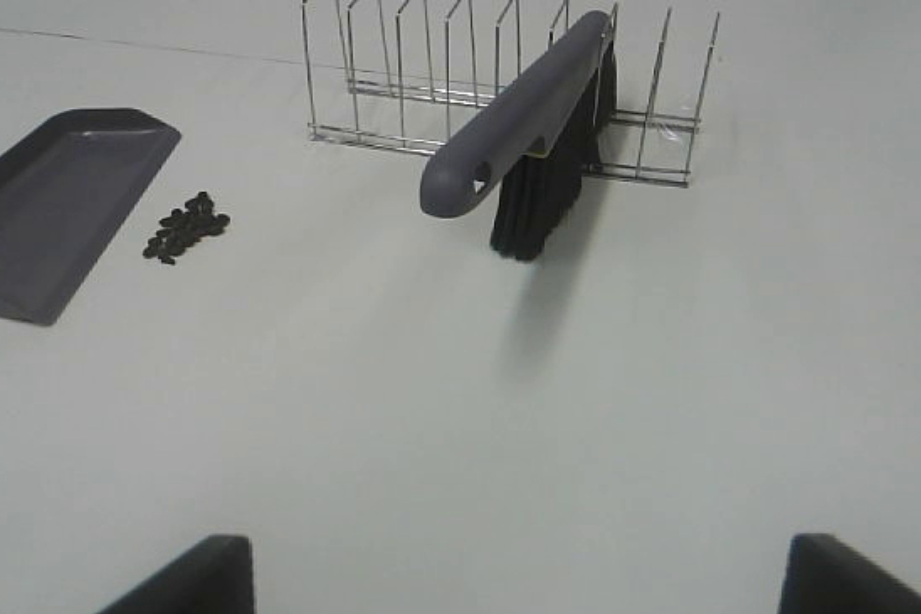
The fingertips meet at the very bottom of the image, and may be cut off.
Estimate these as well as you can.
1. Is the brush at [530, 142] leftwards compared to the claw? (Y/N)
N
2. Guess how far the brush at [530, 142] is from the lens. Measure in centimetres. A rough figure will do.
about 48 cm
